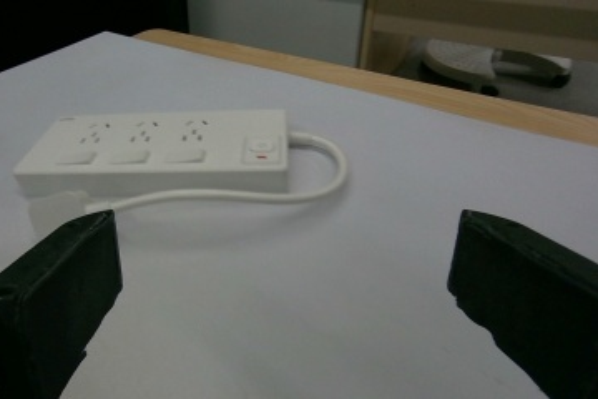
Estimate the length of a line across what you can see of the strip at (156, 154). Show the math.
Actual size ≈ 21.3 cm
Edge pixels: (20, 159), (287, 150)
Size in pixels = √((287 - 20)² + (159 - 150)²) = 267 px
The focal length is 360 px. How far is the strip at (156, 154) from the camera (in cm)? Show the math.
Depth = focal length · actual size / size in pixels = 360 · 21.3 / 267 = 28.7 cm
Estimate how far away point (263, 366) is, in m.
0.177
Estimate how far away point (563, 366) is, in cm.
6.5
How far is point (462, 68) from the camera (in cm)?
151.3
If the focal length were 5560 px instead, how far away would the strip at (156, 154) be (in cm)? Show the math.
Depth = focal length · actual size / size in pixels = 5560 · 21.3 / 267 = 443.6 cm
